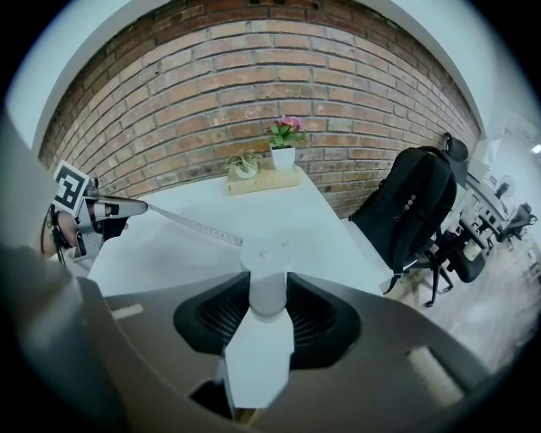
Which is nearer in depth, point (324, 267) or point (296, 244)?

point (324, 267)

what depth is point (241, 117) at
Use inches. Don't use digits.

fourteen inches

distance camera point (352, 283)
Use inches. Don't use digits.

seven inches

Which is the closer of the two, point (308, 254) or point (297, 128)?

point (308, 254)

